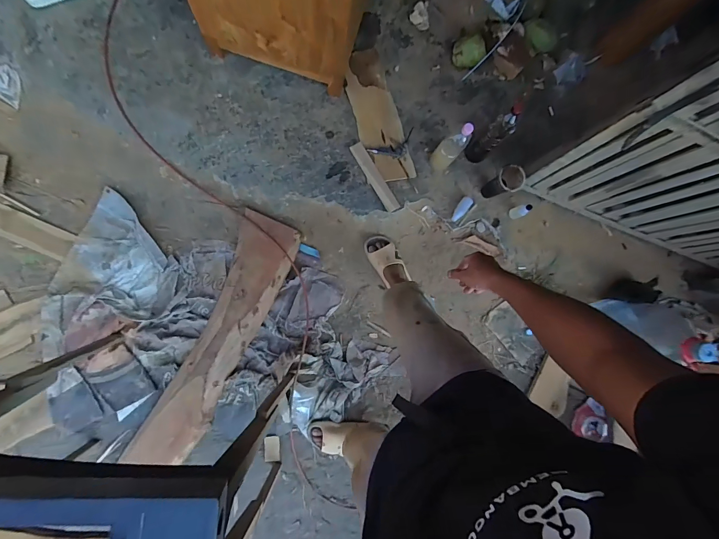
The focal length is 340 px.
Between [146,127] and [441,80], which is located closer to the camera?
[146,127]

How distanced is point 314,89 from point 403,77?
345 millimetres

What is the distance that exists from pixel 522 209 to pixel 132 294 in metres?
1.45

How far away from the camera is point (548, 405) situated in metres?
1.35

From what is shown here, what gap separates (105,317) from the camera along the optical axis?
3.928 feet

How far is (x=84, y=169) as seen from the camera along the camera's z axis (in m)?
1.21

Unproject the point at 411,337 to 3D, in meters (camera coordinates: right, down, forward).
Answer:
(0.109, 0.145, 0.720)

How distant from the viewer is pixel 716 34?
1.24 m

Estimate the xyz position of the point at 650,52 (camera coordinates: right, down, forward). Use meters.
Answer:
(1.212, -0.905, 1.430)

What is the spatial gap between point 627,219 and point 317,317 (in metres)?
1.21

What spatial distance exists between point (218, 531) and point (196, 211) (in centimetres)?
105.8

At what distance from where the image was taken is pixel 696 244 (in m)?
1.25

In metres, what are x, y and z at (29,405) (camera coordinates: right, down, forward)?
(-1.089, 0.448, 1.122)

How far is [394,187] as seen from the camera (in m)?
1.28

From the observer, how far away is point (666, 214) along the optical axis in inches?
45.96

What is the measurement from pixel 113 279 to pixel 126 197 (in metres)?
0.29

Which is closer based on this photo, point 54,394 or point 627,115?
point 627,115

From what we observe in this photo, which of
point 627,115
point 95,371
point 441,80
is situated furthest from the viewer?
point 441,80

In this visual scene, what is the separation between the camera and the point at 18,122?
1.17 m

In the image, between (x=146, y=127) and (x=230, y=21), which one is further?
(x=146, y=127)

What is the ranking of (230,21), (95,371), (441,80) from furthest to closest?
1. (441,80)
2. (95,371)
3. (230,21)

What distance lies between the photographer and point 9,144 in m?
1.17

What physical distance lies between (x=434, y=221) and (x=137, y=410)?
4.193ft
